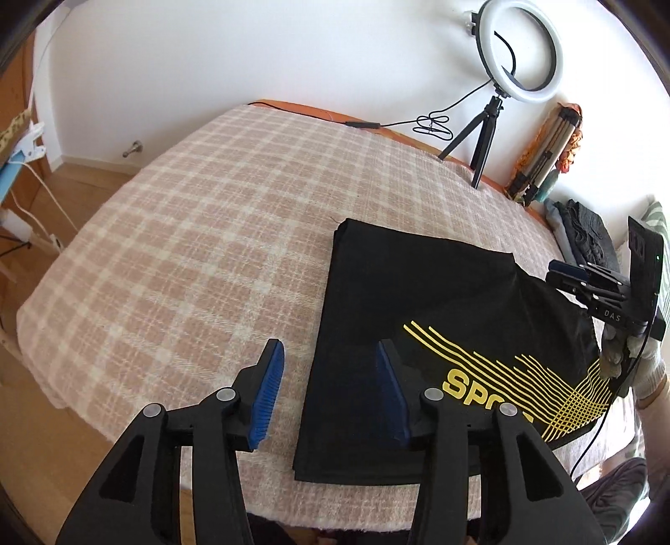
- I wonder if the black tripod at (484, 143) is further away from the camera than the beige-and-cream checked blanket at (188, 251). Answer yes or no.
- Yes.
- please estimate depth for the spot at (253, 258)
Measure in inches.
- 8.2 inches.
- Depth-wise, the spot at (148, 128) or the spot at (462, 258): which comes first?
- The spot at (462, 258).
